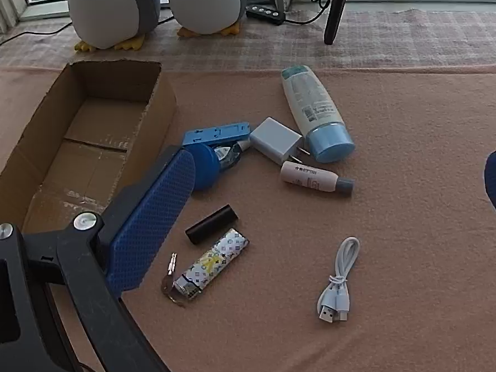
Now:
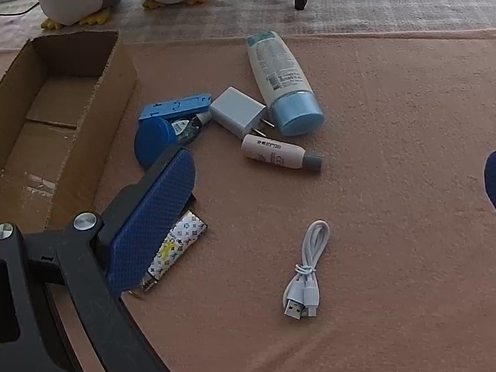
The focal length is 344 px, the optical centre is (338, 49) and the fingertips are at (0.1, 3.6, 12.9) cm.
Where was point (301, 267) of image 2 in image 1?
[334, 277]
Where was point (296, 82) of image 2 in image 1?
[329, 114]
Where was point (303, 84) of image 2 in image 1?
[335, 116]
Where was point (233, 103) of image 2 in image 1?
[272, 132]
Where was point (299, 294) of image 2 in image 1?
[332, 301]
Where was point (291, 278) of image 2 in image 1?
[325, 287]
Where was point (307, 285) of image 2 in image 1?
[339, 293]
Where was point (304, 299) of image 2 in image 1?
[337, 305]
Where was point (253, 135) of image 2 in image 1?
[290, 162]
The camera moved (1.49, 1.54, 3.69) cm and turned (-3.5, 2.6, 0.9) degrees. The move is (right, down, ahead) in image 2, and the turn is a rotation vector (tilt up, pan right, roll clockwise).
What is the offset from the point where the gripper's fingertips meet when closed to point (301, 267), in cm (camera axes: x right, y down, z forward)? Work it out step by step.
Same point in image 1: (334, 277)
Lens distortion: too large to triangulate
Depth ~ 20.6 cm
Right of the camera ~ -2.6 cm
Down from the camera ~ 15.4 cm
Offset = (right, down, depth) - fingertips = (-2.6, 15.4, 20.6) - (0.1, 3.6, 12.9) = (-2.7, 11.8, 7.7) cm
Between the fingers? no
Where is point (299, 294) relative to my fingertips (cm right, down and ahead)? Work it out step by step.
Same point in image 1: (332, 301)
Lens distortion: too large to triangulate
Depth ~ 19.0 cm
Right of the camera ~ -2.7 cm
Down from the camera ~ 16.8 cm
Offset = (right, down, depth) - fingertips = (-2.7, 16.8, 19.0) - (0.1, 3.6, 12.9) = (-2.8, 13.2, 6.1) cm
Between the fingers? no
